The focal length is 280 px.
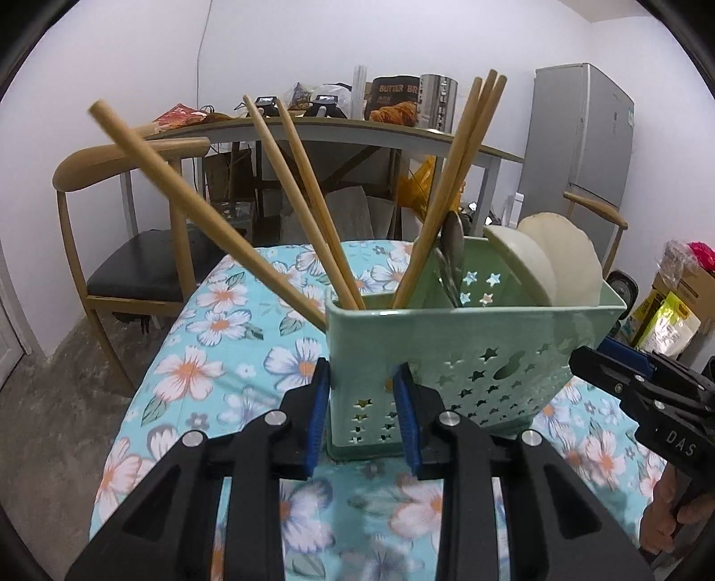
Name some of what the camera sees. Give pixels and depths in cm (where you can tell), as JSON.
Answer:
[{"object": "wooden chair", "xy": [129, 249], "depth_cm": 56.7}, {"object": "table", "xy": [213, 340], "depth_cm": 24.0}, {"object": "grey fridge", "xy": [581, 143]}, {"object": "metal spoon", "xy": [452, 249], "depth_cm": 10.1}, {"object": "green caddy", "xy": [470, 353], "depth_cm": 10.8}]

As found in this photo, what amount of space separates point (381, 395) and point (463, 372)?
3.9cm

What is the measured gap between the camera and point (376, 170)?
1464 millimetres

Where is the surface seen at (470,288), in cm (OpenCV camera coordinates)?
(8.7, -1.0, 20.0)

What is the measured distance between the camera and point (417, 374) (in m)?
0.114

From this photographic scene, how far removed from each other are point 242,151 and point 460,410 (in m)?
1.671

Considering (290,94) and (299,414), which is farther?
(290,94)

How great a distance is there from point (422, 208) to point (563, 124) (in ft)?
3.923

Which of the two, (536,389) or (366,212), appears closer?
(536,389)

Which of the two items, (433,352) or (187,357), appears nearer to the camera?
(433,352)

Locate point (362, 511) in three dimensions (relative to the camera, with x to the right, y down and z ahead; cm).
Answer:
(0.3, 13.1, 13.6)

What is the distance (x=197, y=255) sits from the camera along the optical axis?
571 mm

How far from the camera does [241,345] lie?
245 mm

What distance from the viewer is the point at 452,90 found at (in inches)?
19.60

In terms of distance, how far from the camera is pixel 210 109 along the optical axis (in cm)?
93.1

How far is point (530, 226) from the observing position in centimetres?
11.7

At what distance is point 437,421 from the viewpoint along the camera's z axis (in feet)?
0.249

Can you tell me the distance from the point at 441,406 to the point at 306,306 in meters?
0.061
